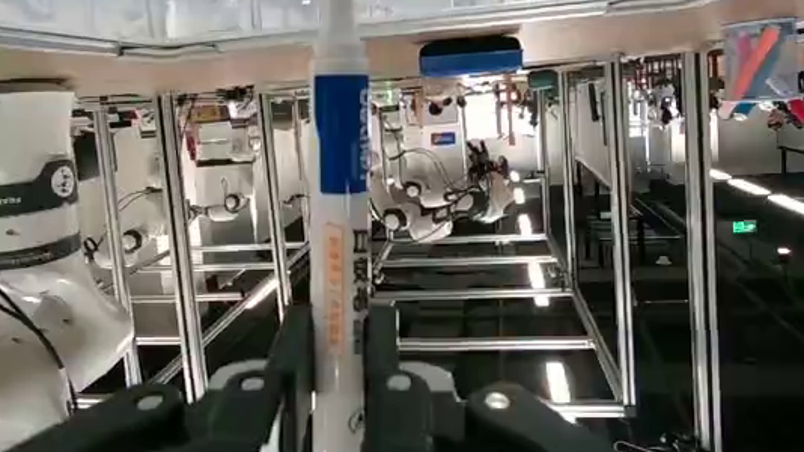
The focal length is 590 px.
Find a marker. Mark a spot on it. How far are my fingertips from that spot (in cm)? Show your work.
Where the fingertips would meet: pixel (343, 335), depth ≈ 15.6 cm
Marker: pixel (339, 65), depth ≈ 12.8 cm
Forward = object depth - fingertip depth = 12.8 - 15.6 = -2.8 cm
Right of the fingertips ≈ 0.1 cm
Down from the fingertips ≈ -6.8 cm
Distance = √(forward² + right² + down²) = √((-2.8)² + 0.1² + (-6.8)²) = 7.4 cm
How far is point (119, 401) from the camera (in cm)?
10.2
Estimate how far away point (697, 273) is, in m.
1.237
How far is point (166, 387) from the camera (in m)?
0.108
